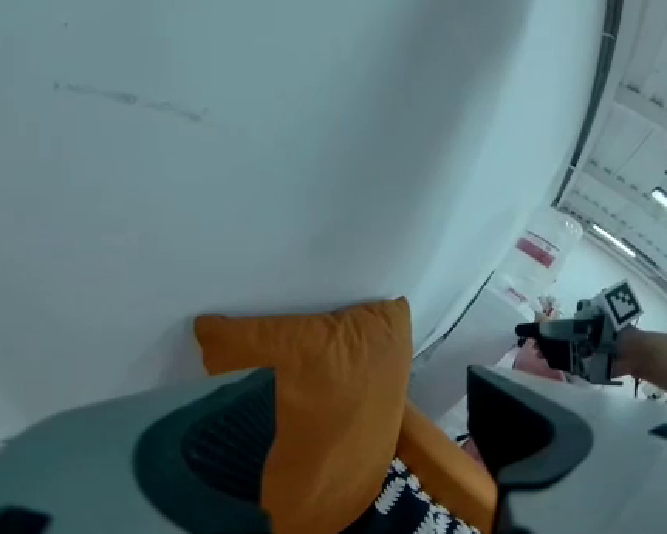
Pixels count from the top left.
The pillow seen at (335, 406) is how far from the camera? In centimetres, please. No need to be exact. 28
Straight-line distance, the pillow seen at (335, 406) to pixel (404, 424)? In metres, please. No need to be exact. 0.38
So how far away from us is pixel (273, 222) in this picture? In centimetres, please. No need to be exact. 22
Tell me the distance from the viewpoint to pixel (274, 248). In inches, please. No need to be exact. 9
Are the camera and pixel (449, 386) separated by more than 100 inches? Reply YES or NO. NO
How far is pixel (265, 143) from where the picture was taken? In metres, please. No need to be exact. 0.17
